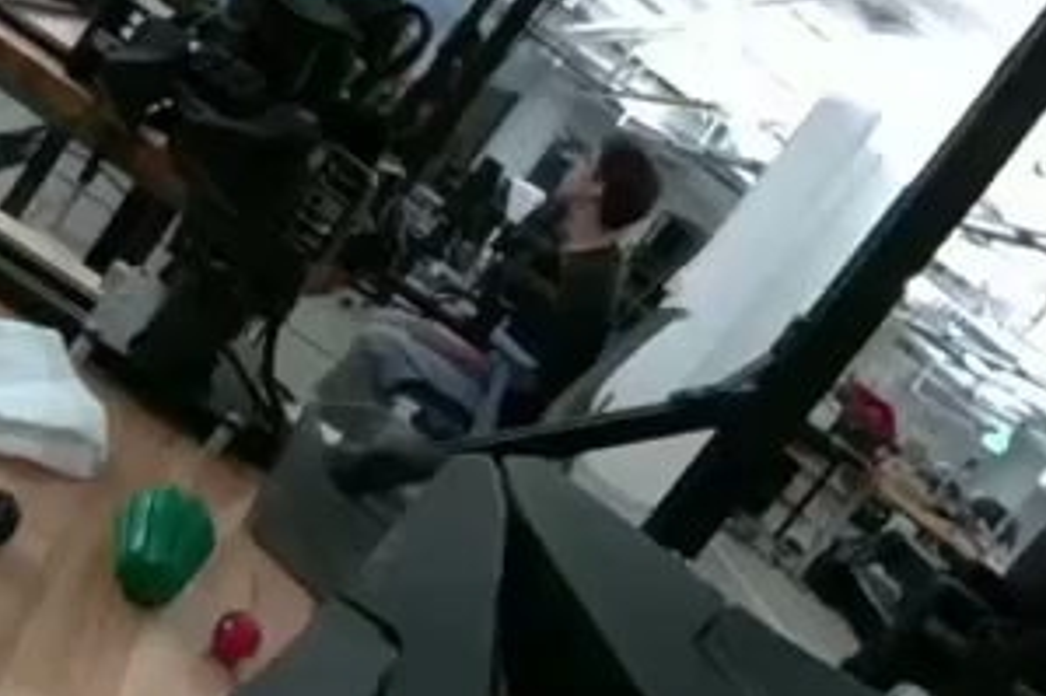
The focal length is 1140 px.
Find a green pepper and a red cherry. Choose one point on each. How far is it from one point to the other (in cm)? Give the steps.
Green pepper: at (162, 529), depth ≈ 53.5 cm
Red cherry: at (239, 634), depth ≈ 53.3 cm
Gap in the image plane ≈ 6.1 cm
Depth gap = 53.5 - 53.3 = 0.2 cm
Total distance = sqrt(gap in the image plane^2 + depth gap^2) = sqrt(6.1^2 + 0.2^2) = 6.1 cm
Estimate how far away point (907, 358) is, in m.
5.061
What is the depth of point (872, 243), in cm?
77.3
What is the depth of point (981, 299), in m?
4.882
